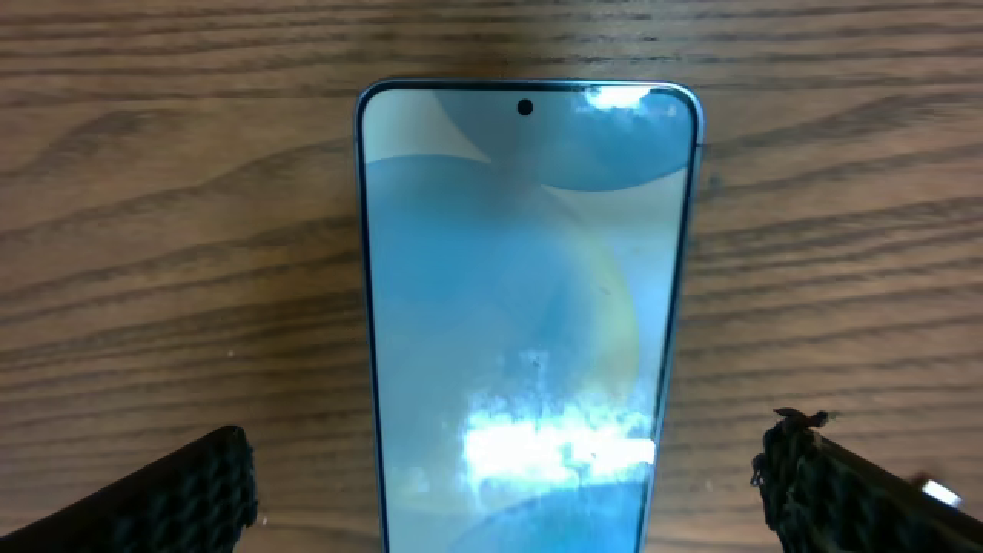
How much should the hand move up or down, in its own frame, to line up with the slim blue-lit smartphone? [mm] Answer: 13 millimetres up
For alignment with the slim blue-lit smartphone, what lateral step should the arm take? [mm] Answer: 8 millimetres to the right
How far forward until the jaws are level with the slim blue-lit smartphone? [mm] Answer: 34 millimetres
